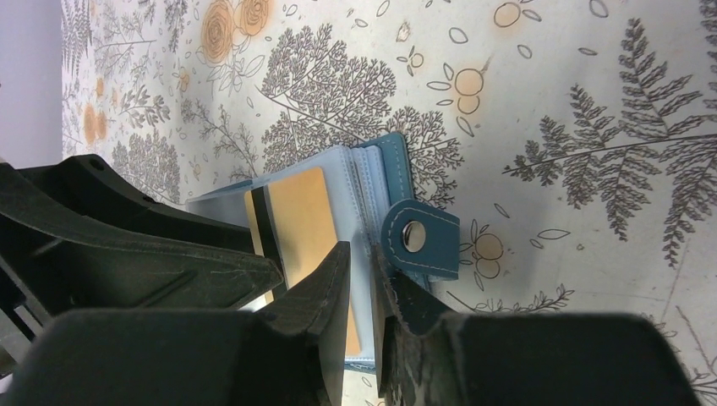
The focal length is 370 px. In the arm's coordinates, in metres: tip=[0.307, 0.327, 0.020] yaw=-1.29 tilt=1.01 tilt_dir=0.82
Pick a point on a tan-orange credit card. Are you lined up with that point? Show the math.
Tan-orange credit card: at (292, 200)
Where the gripper would land if it went straight down: (365, 250)
Gap right in the image ≈ -0.041 m
Gap up in the image ≈ 0.020 m
Image right, in the arm's axes = (cos(yaw), sin(yaw)) = (cos(-1.29), sin(-1.29)) = (0.277, -0.961)
Image up, in the arm's axes = (-sin(yaw), cos(yaw)) = (0.961, 0.277)
Move = gap right × image right + gap up × image up = -0.041 × (0.277, -0.961) + 0.020 × (0.961, 0.277) = (0.008, 0.045) m
New position = tip + move = (0.307, 0.327) + (0.008, 0.045) = (0.315, 0.372) m
Distance to move = √(0.008² + 0.045²) = 0.046 m
Lined up (within 0.02 m)? 0.046 ≥ 0.02, so no
